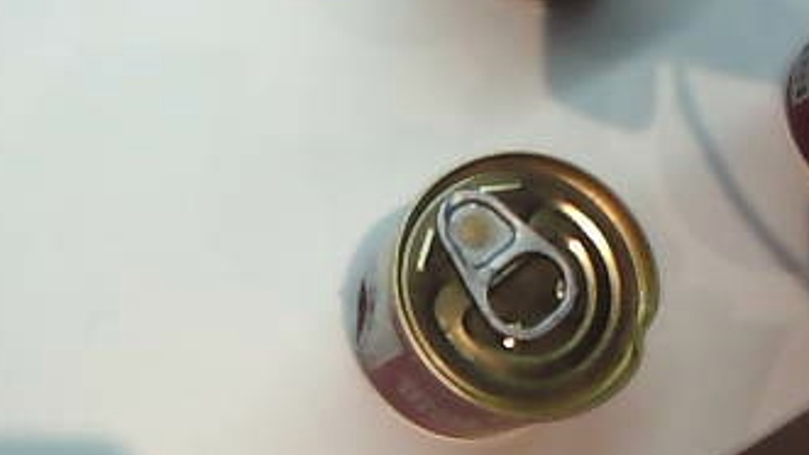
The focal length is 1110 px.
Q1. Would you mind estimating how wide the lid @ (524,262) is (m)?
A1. Around 0.051 meters, I'd say.

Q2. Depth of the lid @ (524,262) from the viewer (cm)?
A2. That's 21.9 centimeters.

